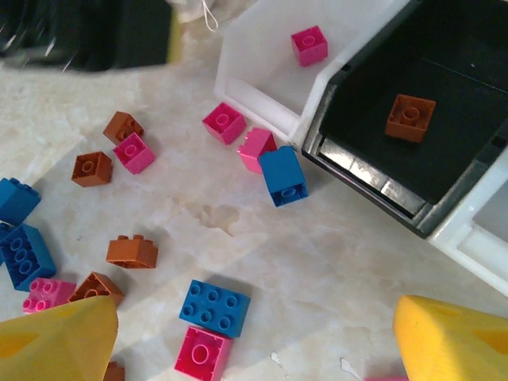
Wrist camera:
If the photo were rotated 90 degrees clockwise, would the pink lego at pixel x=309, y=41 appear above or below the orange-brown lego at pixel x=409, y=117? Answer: above
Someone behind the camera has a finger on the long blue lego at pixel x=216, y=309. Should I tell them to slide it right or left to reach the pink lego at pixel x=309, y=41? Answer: right
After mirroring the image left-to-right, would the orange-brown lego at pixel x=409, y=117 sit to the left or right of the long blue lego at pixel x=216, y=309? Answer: left
